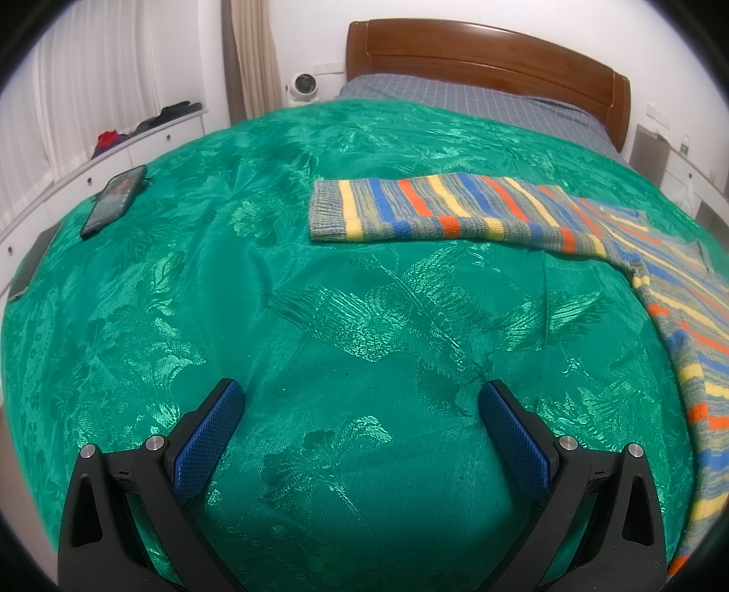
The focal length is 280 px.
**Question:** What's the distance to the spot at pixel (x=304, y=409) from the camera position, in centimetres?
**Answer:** 8.5

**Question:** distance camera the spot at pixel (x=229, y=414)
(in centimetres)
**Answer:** 7.8

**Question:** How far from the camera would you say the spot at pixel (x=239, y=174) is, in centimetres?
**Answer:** 25.4

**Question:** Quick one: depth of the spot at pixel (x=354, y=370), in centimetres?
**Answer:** 9.6

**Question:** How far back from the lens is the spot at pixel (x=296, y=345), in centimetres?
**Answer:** 10.4

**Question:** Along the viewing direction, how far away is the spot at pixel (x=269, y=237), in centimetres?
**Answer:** 15.9

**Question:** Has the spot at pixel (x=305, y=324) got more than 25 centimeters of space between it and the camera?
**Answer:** nope

